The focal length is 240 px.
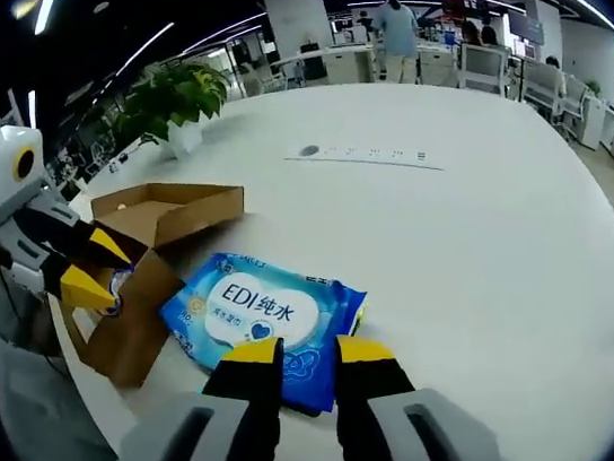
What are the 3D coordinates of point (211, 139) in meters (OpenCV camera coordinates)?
(-0.302, -0.289, 0.675)

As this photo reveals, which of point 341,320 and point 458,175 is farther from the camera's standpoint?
point 458,175

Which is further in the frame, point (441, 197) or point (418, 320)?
point (441, 197)

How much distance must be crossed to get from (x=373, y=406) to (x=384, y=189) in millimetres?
306

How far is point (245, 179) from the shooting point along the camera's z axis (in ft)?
1.42

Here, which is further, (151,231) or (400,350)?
(151,231)

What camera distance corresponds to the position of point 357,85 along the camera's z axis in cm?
77.5

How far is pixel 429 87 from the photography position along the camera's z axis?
0.65 m

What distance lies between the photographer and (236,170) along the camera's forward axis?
1.540ft

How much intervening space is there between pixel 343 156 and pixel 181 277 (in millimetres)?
333

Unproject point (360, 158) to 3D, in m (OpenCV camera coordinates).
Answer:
(0.093, -0.124, 0.393)

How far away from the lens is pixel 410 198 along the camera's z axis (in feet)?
0.99

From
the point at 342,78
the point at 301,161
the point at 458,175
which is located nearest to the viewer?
the point at 458,175

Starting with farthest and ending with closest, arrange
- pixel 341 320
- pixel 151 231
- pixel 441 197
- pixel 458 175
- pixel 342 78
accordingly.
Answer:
1. pixel 342 78
2. pixel 458 175
3. pixel 441 197
4. pixel 151 231
5. pixel 341 320

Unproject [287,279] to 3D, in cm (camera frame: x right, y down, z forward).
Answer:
(-1.8, 4.4, 20.9)

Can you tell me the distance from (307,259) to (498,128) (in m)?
0.55

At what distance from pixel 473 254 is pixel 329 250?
0.558 ft

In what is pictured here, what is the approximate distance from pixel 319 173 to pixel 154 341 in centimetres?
34.6

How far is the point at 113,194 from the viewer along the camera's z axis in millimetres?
371

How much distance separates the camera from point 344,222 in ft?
0.98

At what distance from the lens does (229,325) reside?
0.598 ft

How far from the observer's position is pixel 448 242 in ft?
0.78

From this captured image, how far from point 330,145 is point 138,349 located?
0.46 m
